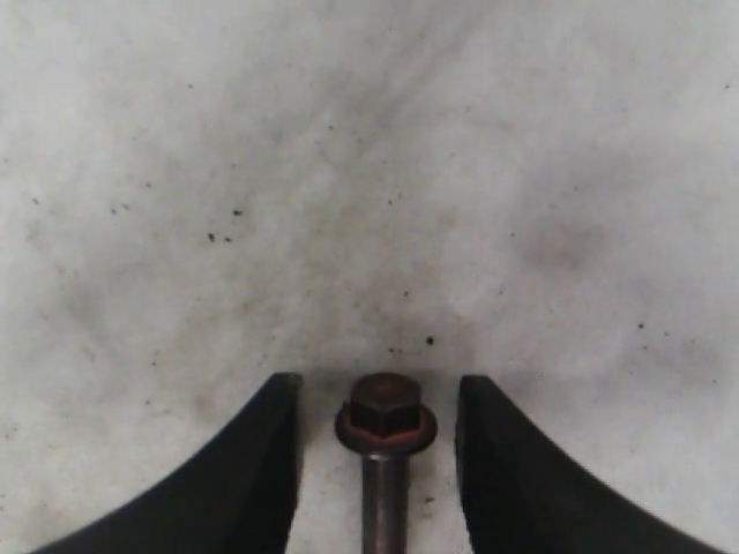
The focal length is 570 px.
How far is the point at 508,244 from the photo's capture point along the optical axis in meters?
0.12

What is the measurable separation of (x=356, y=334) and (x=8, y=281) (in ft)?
0.23

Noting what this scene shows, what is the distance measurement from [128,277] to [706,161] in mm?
118

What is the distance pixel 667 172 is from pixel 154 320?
0.354 feet

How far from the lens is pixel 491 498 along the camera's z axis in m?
0.09

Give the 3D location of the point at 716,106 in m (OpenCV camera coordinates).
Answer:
(0.068, -0.029, 0.113)

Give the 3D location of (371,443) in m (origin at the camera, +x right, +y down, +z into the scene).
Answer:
(0.000, 0.037, 0.109)

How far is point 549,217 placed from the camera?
11.6cm

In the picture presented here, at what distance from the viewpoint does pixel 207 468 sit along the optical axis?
78 millimetres

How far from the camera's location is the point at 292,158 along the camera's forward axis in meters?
0.11

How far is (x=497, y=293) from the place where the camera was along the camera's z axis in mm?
119

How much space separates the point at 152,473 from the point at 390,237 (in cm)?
7.2

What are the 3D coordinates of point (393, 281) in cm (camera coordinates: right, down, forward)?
(0.5, 0.6, 11.8)

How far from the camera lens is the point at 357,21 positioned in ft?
0.35

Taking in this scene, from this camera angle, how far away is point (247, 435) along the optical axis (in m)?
0.09

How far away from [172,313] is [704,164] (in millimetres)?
111

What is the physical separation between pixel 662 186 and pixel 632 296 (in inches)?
0.92

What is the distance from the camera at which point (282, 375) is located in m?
0.11
